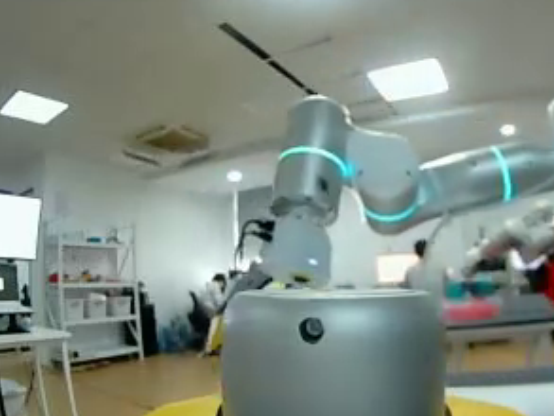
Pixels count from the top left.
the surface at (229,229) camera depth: 6539 mm
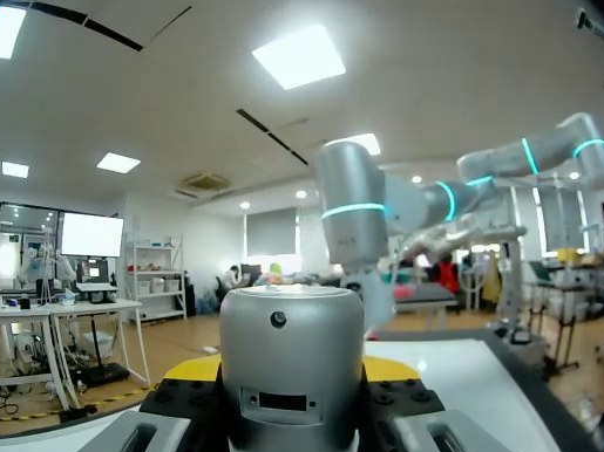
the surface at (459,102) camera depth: 2099 mm
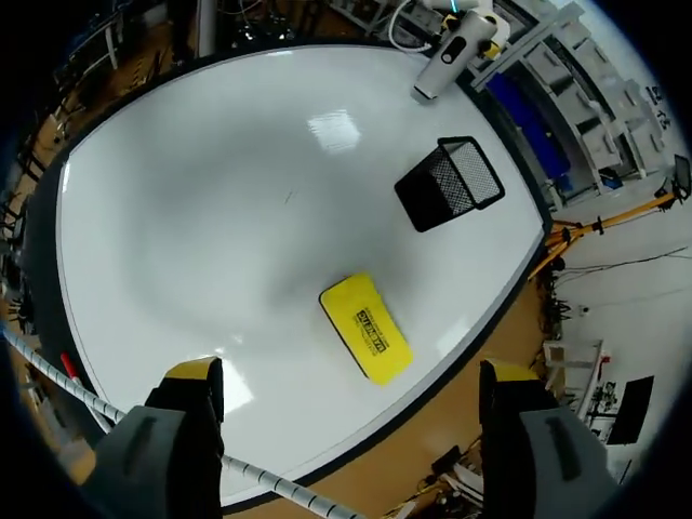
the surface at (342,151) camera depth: 258 mm
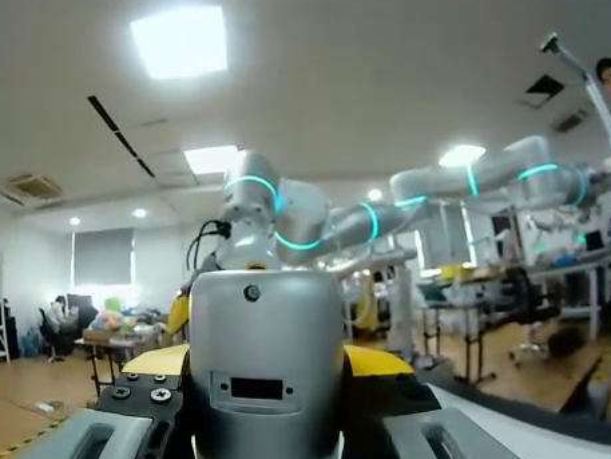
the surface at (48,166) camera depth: 2289 mm
